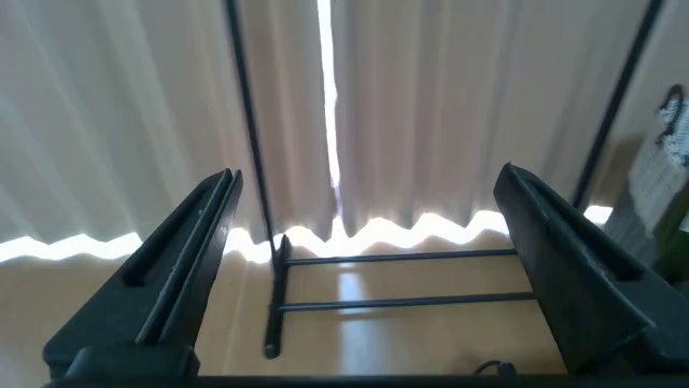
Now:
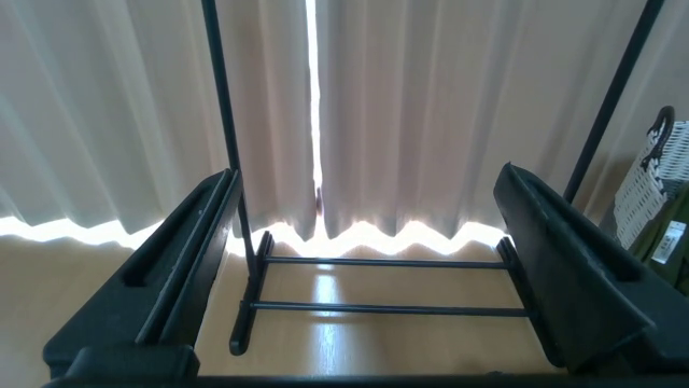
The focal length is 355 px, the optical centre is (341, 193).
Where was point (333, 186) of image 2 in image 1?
[349, 185]
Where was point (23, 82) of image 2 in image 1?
[37, 101]
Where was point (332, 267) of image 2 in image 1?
[353, 265]
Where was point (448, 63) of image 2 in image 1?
[458, 57]
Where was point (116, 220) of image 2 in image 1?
[134, 232]
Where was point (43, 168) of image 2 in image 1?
[58, 186]
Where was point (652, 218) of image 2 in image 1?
[675, 192]
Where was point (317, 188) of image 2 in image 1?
[333, 187]
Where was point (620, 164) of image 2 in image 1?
[628, 144]
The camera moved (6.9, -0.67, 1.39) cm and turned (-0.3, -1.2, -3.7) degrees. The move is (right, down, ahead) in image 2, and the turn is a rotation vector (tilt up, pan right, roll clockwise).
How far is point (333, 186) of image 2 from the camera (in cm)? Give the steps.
In image 1: (349, 185)
Lens distortion: small
Without the rotation = (349, 185) rotated by (0.3, 1.2, 3.7) degrees = (357, 184)
Disparity in x = 357 - 333 = 24 px
Pixels from centre = 357 - 341 = 16 px
Depth = (focal length · move right - pixels from centre · move ahead) / disparity = (355 · 6.9 - 16 · 1.39) / 24 = (2449.5 - 22.24) / 24 = 2427.26 / 24 = 101.1 cm
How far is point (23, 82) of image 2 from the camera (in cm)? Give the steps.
In image 1: (37, 101)
Lens distortion: small
Without the rotation = (37, 101) rotated by (0.3, 1.2, 3.7) degrees = (56, 82)
Disparity in x = 56 - 23 = 33 px
Pixels from centre = 56 - 341 = -285 px
Depth = (focal length · move right - pixels from centre · move ahead) / disparity = (355 · 6.9 - (-285) · 1.39) / 33 = (2449.5 - (-396.15)) / 33 = 2845.65 / 33 = 86.2 cm
